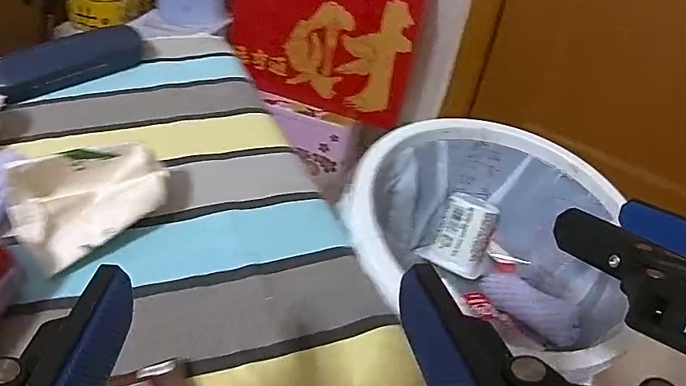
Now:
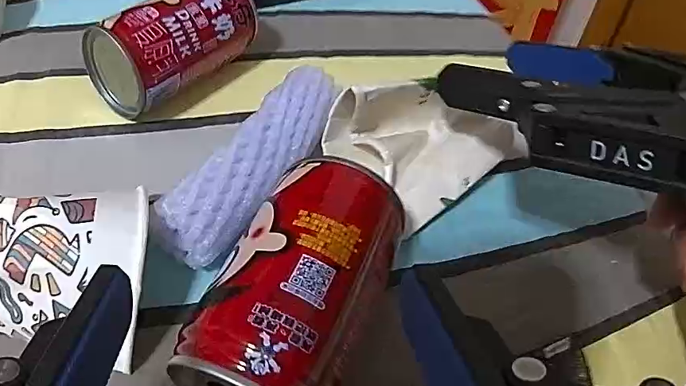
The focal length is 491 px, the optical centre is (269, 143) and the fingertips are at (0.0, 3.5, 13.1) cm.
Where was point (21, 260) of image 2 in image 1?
out of view
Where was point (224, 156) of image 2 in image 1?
out of view
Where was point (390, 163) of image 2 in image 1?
[44, 219]
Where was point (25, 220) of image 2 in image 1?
out of view
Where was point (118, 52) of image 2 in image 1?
out of view
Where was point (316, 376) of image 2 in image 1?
out of view
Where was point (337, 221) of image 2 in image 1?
out of view
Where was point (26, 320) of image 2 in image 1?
out of view
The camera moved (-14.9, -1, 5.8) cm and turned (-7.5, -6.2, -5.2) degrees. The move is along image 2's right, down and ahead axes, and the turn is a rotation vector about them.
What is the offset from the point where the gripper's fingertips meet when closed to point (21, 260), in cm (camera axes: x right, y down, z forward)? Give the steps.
Same point in image 1: out of view, so can't triangulate
Estimated depth ≈ 14.2 cm
Right of the camera ≈ -8.1 cm
Down from the camera ≈ 3.8 cm
From the fingertips = (right, down, depth) - fingertips = (-8.1, 3.8, 14.2) - (0.0, 3.5, 13.1) = (-8.1, 0.3, 1.1) cm
Between the fingers? no
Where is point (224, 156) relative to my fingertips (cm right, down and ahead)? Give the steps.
Same point in image 1: out of view, so can't triangulate
Estimated depth ≈ 18.9 cm
Right of the camera = (x - centre x) × depth / focal length = (224 - 269) × 18.9 / 491 = -1.7 cm
Down from the camera = (y - centre y) × depth / focal length = (156 - 143) × 18.9 / 491 = 0.5 cm
From the fingertips = (right, down, depth) - fingertips = (-1.7, 0.5, 18.9) - (0.0, 3.5, 13.1) = (-1.7, -3.0, 5.8) cm
Between the fingers? no
